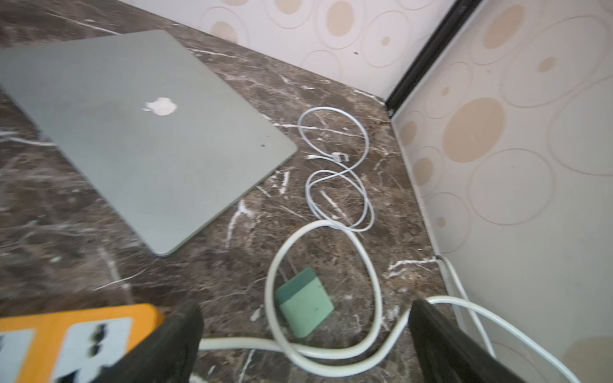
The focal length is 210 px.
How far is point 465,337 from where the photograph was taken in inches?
2.78

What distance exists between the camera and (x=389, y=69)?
518 millimetres

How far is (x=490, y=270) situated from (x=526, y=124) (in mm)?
198

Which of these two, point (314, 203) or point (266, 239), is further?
point (314, 203)

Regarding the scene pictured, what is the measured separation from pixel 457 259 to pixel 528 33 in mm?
334

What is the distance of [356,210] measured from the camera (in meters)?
0.313

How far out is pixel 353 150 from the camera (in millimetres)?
387

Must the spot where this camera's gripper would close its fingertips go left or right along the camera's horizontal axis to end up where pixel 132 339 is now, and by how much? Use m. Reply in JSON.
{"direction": "left", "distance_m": 0.118}

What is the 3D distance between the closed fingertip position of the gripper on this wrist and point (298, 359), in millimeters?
125

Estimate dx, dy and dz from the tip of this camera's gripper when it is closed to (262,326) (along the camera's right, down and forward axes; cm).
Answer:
(-4.1, 6.9, 10.7)

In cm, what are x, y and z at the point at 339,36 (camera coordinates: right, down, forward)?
(7.5, -31.3, 46.9)

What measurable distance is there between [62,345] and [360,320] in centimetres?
23.9

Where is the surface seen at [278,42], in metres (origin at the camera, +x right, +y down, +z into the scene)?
(-0.059, -0.305, 0.477)

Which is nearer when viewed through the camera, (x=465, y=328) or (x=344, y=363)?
(x=344, y=363)

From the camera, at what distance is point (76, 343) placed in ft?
0.447

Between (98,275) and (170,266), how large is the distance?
52 mm

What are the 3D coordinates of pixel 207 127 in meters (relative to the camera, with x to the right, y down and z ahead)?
(-0.129, -0.077, 0.283)

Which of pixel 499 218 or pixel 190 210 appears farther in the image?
pixel 499 218

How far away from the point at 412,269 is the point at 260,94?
0.355 meters

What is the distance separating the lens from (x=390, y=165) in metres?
0.399

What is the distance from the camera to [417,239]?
0.325 meters

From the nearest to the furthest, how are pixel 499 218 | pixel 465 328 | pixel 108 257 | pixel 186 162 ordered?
pixel 108 257 < pixel 186 162 < pixel 465 328 < pixel 499 218

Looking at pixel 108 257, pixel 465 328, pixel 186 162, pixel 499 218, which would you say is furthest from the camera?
pixel 499 218

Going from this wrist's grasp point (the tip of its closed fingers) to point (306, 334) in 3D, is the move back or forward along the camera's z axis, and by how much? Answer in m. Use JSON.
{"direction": "forward", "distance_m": 0.094}

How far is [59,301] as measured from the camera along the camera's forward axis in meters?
0.165

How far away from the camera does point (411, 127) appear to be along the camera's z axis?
20.35 inches

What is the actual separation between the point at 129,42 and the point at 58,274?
0.309 m
